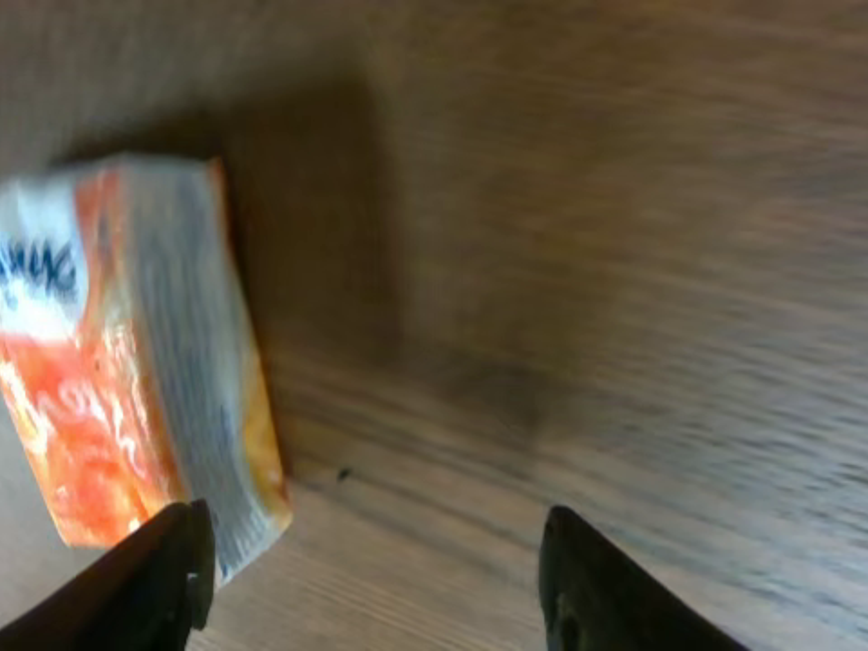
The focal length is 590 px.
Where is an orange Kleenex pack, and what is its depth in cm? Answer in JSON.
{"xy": [78, 261], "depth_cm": 9.2}
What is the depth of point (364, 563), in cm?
13.0
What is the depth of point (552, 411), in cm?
10.0
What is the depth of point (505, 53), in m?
0.082
